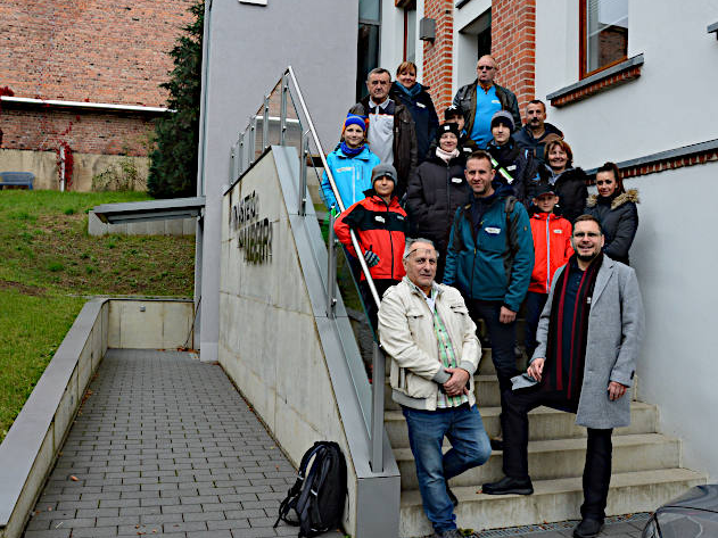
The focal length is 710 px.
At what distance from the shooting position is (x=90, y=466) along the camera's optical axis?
6.35 metres

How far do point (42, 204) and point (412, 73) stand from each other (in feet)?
65.4

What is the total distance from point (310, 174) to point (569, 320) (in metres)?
3.15

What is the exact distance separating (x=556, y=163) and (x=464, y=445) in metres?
2.91

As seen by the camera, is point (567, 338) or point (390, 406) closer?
point (567, 338)

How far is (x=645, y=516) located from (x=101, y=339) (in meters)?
10.8

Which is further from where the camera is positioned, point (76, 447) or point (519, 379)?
point (76, 447)

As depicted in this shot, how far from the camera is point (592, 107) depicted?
22.9ft

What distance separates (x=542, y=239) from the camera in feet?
19.0

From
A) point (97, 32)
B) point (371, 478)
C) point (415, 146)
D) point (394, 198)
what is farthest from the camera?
point (97, 32)

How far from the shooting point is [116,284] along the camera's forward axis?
62.3 ft

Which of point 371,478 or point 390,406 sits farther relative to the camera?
point 390,406

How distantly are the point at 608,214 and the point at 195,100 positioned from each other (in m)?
18.5

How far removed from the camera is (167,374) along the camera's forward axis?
12.1m

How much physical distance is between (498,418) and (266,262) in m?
3.92

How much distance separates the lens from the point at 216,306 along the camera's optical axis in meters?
14.1

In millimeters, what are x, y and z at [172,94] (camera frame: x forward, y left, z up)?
(23522, 6096, 5699)

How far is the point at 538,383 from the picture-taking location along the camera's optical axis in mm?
4680

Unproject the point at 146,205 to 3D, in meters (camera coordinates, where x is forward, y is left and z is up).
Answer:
(16.07, 4.73, 1.42)

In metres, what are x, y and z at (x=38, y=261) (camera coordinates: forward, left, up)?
(18.93, 8.36, 0.21)

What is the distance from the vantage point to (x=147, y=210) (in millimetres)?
16245

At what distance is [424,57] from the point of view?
11.7m

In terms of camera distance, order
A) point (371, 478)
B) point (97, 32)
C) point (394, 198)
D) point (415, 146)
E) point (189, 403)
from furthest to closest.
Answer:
1. point (97, 32)
2. point (189, 403)
3. point (415, 146)
4. point (394, 198)
5. point (371, 478)
